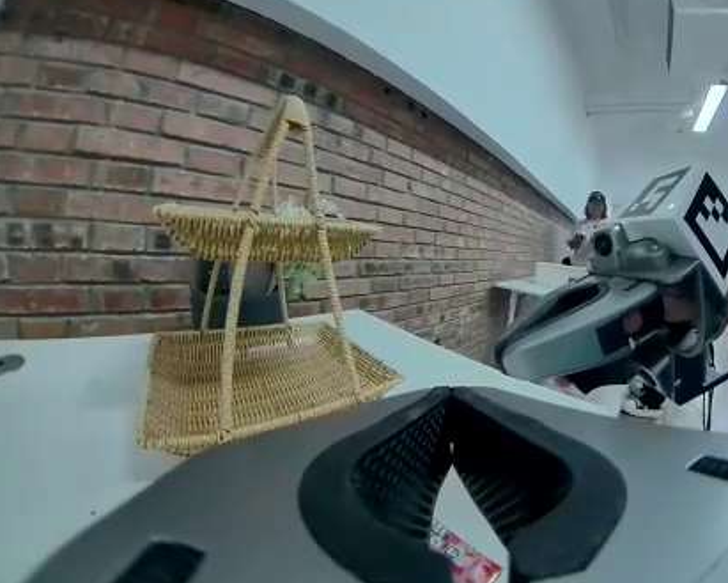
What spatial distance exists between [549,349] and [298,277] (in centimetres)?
49.4

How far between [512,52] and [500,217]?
0.91 metres

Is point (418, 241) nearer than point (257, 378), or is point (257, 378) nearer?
point (257, 378)

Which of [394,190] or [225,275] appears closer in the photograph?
[225,275]

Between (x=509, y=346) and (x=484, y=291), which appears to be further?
(x=484, y=291)

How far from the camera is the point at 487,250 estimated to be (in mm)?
1329

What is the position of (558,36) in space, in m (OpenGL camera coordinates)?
(1.398, 2.059, -1.176)

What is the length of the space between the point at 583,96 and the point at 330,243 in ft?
11.65

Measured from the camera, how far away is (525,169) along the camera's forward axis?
117.4 cm

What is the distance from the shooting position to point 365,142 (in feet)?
2.46

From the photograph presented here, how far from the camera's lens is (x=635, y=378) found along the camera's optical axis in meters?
0.13

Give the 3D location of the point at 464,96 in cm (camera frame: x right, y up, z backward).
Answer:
(32.1, 69.7, -75.6)

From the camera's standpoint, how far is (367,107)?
0.71 meters

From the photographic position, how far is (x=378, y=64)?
1.930ft

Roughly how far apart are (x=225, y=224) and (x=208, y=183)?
46.5 centimetres

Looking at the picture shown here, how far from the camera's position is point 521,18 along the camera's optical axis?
0.85 metres

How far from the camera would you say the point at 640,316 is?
0.10 meters

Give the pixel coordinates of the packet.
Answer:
(464,560)
